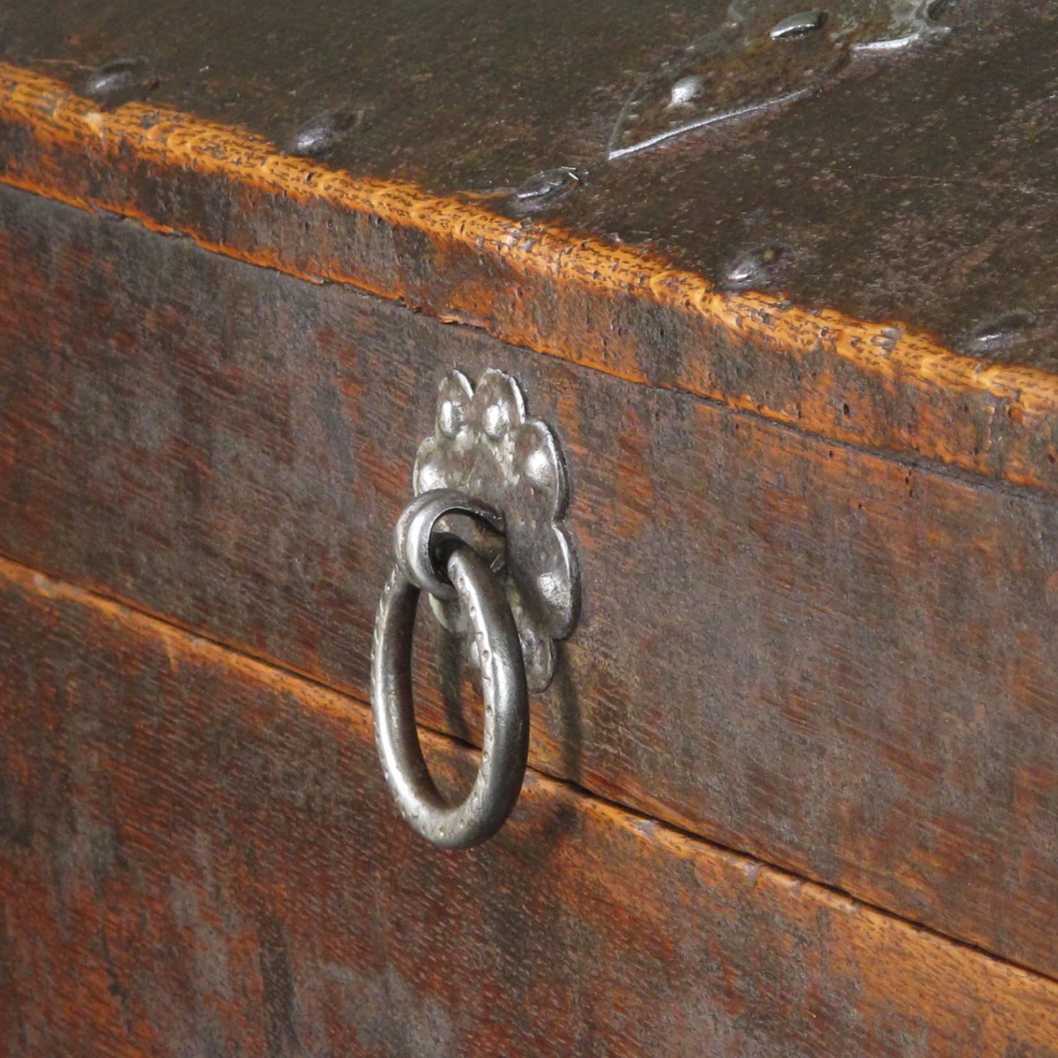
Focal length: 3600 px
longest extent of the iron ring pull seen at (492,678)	39 mm.
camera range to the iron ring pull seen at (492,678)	388 mm.
